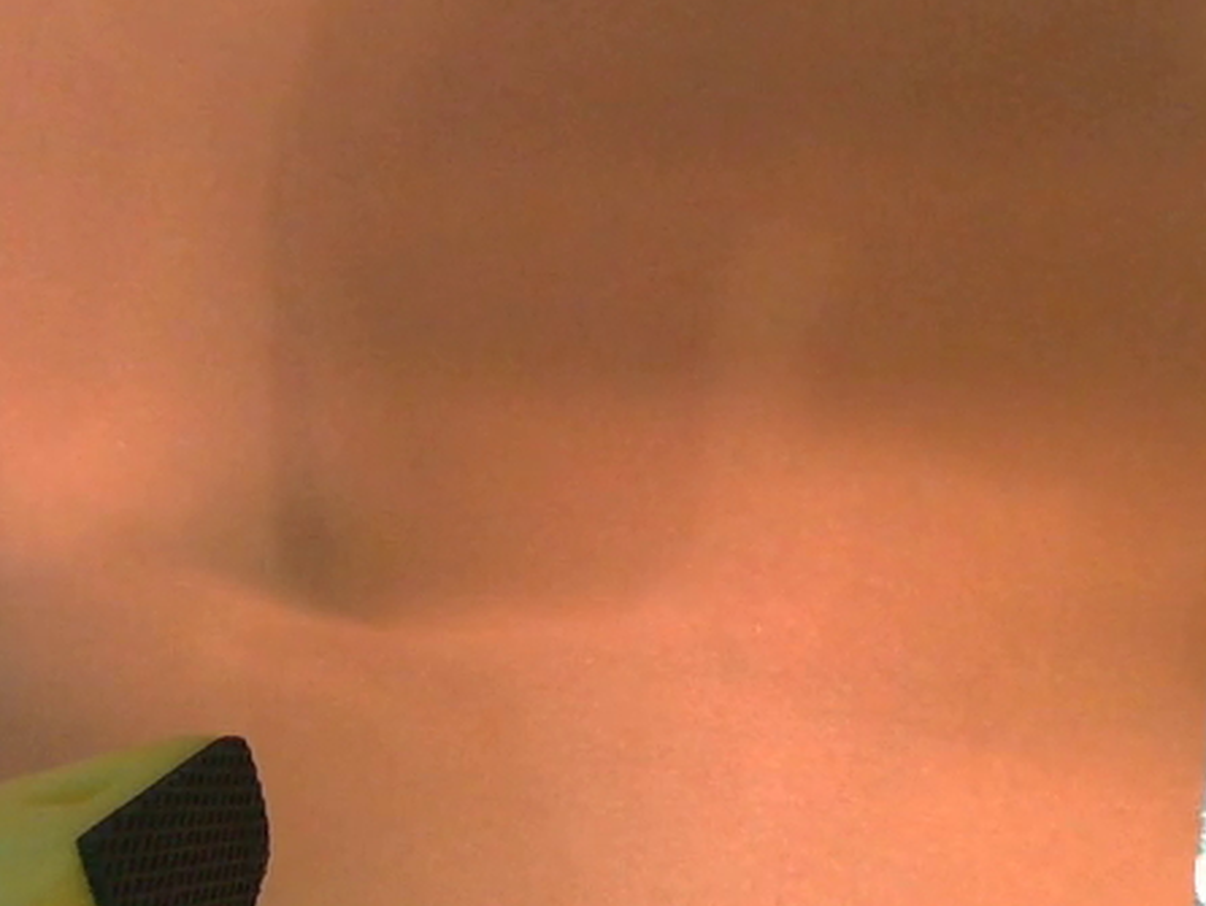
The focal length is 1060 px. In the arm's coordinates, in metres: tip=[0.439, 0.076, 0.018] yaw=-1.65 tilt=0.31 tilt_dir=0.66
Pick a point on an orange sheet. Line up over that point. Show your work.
Orange sheet: at (547, 288)
Where the gripper would land: (759, 732)
Offset right in the image ≈ -0.018 m
Offset up in the image ≈ 0.043 m
Image right, in the arm's axes = (cos(yaw), sin(yaw)) = (cos(-1.65), sin(-1.65)) = (-0.079, -0.997)
Image up, in the arm's axes = (-sin(yaw), cos(yaw)) = (0.997, -0.079)
Move = offset right × image right + offset up × image up = -0.018 × (-0.079, -0.997) + 0.043 × (0.997, -0.079) = (0.044, 0.015) m
New position = tip + move = (0.439, 0.076) + (0.044, 0.015) = (0.483, 0.091) m
Length of the move = √(0.044² + 0.015²) = 0.046 m
Lined up to begin with (within 0.02 m)? 0.046 ≥ 0.02, so no
